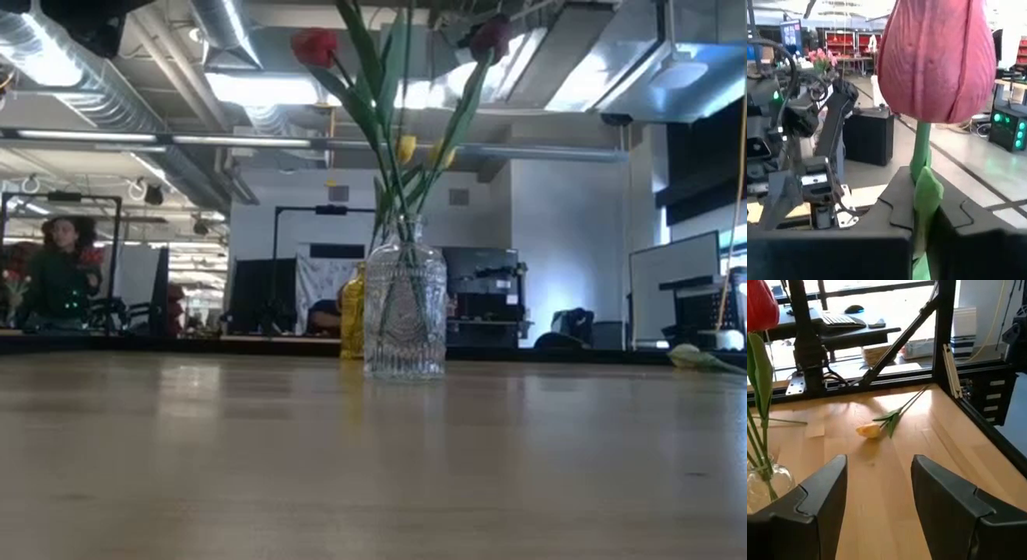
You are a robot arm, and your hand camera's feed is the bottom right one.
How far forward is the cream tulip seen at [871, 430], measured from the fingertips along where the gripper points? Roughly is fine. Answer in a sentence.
That'd be 399 mm.
